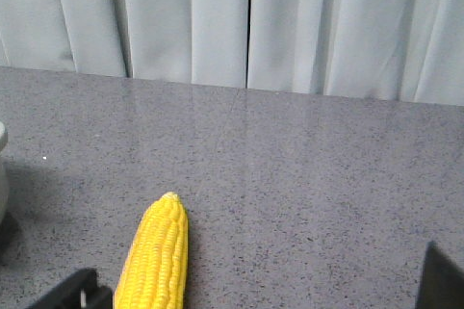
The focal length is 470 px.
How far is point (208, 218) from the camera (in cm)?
48.0
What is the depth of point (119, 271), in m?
0.41
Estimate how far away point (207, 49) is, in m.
0.74
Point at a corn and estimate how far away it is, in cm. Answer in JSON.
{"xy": [152, 281], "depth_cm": 33.8}
